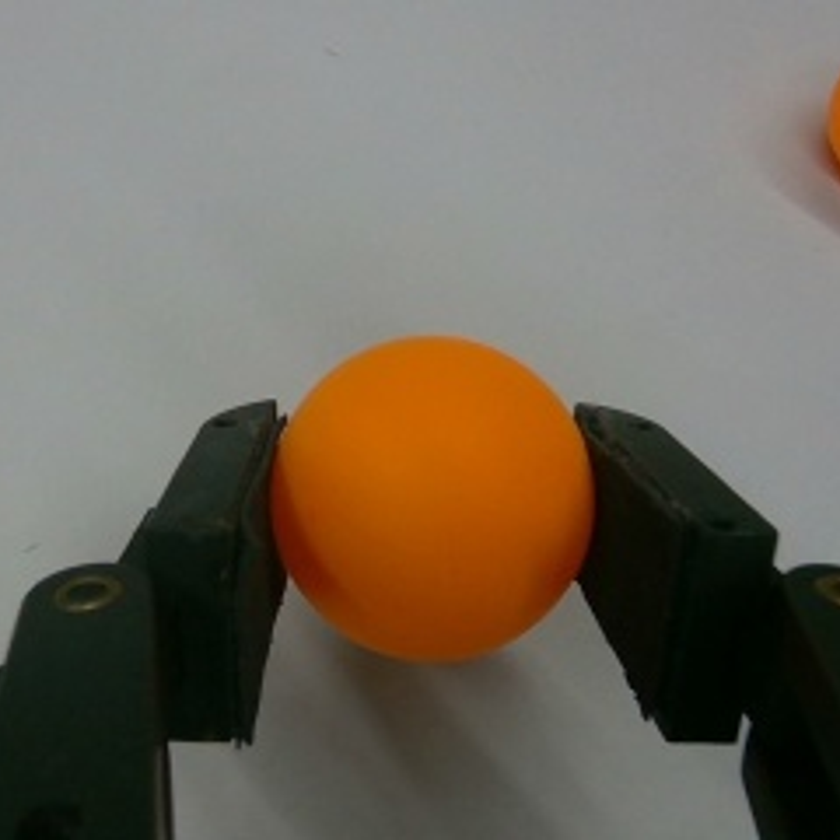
(1) What's the actual width across the orange ball at (432, 498)? Answer in a sentence.
Solution: I'd put it at 3.5 centimetres.
(2) camera to the orange ball at (432, 498) distance pls
Tell me briefly.
Solution: Depth: 7.4 centimetres.
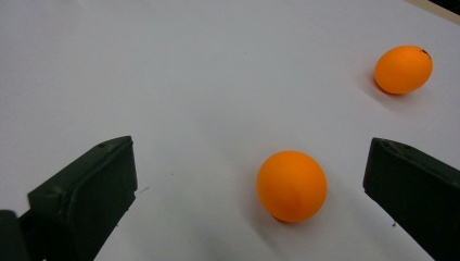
(3) What's the actual width across the small orange ball at (291, 176)? Answer in a sentence.
Solution: I'd put it at 3.7 centimetres.
(4) camera to the small orange ball at (291, 176) distance pls
Tell me briefly.
Solution: Depth: 12.4 centimetres.
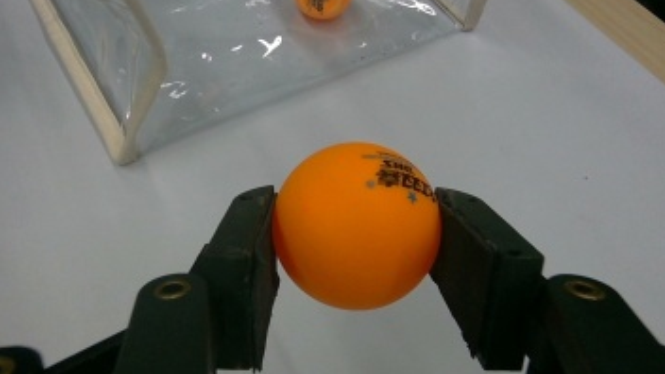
(5) What's the actual width across the orange ping-pong ball at (356, 221)? Answer in a sentence.
Solution: I'd put it at 3.5 centimetres.
(6) camera to the orange ping-pong ball at (356, 221) distance pls
Tell me briefly.
Solution: Depth: 7.9 centimetres.
